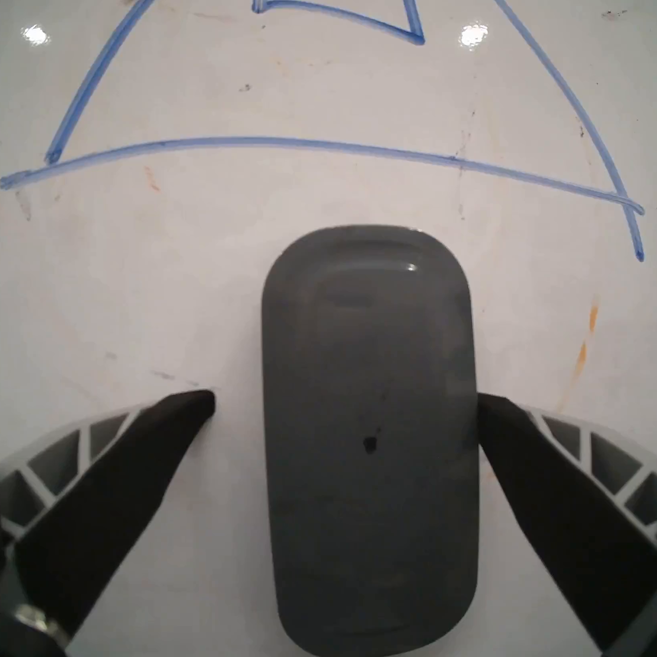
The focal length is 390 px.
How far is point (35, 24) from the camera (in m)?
0.12
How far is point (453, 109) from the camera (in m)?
0.14
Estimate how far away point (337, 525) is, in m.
0.10
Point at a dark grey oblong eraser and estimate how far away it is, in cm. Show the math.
Pixel: (366, 306)
Endpoints: (265, 446), (476, 438)
Size in pixels = sqrt((476 - 265)^2 + (446 - 438)^2) = 211 px
Physical size: about 5.7 cm
Distance = focal length * physical size / size in pixels = 390 * 5.7 / 211 = 10.5 cm
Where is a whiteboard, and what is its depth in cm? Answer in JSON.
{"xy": [93, 114], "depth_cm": 11.7}
